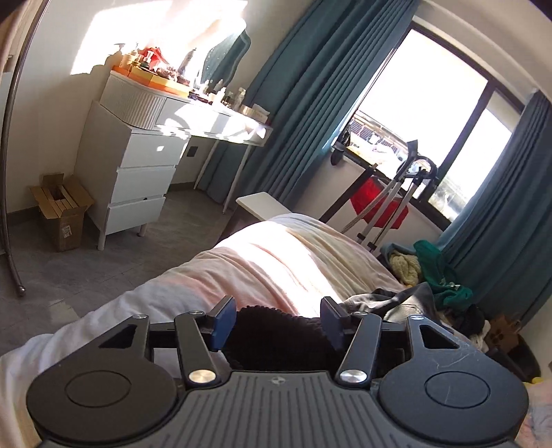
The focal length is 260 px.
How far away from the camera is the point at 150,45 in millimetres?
656

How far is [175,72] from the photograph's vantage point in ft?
2.862

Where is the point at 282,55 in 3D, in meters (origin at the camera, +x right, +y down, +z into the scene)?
(0.019, -1.329, 1.524)

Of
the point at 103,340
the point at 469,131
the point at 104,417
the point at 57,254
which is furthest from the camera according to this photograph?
the point at 469,131

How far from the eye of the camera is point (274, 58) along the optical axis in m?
1.540

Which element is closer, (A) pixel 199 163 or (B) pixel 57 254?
(B) pixel 57 254

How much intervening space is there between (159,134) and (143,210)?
0.360 m

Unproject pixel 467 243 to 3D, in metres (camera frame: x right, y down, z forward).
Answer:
(1.457, 0.029, 1.611)

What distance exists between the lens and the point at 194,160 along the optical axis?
1.652m

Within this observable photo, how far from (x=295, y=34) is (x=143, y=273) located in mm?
1834

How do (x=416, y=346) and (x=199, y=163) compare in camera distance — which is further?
(x=199, y=163)

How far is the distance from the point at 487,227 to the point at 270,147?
5.864ft

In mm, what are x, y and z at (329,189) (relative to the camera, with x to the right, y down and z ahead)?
(336, -337, 1701)

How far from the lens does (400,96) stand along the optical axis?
5.080ft

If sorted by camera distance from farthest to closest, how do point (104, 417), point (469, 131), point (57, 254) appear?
point (469, 131) > point (57, 254) > point (104, 417)

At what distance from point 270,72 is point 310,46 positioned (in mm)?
358

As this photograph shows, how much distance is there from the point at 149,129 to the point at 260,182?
107.9cm

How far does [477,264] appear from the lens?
1619 millimetres

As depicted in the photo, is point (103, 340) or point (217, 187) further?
point (217, 187)

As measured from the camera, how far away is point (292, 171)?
171.5cm

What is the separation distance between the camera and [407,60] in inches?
56.72

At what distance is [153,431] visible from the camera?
38 mm

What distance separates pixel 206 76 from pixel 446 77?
5.690 feet
